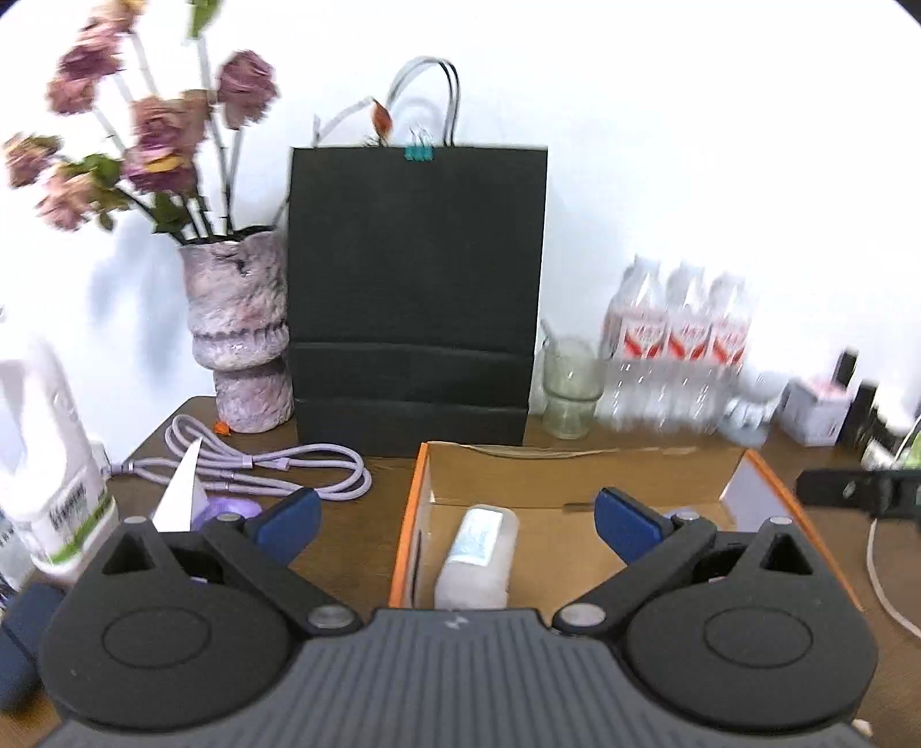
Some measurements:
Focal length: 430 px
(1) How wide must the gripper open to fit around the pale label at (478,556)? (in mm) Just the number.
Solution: 27
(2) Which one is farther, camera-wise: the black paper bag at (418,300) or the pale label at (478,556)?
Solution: black paper bag
